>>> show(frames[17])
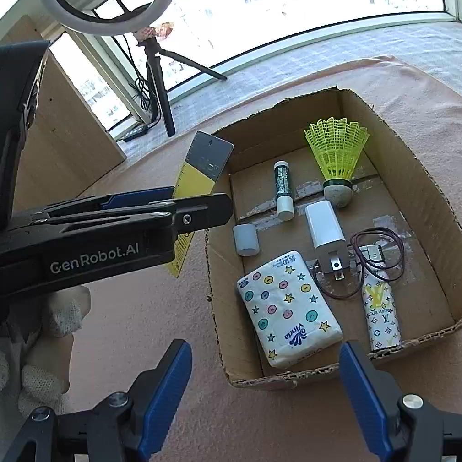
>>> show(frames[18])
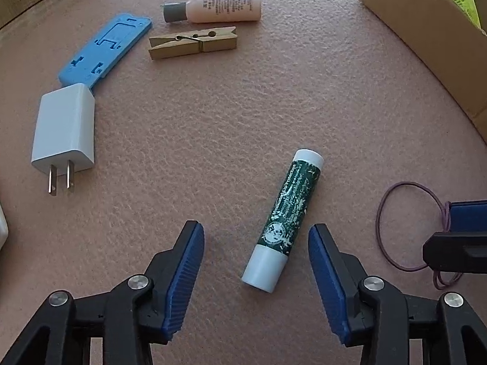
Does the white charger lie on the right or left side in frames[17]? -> right
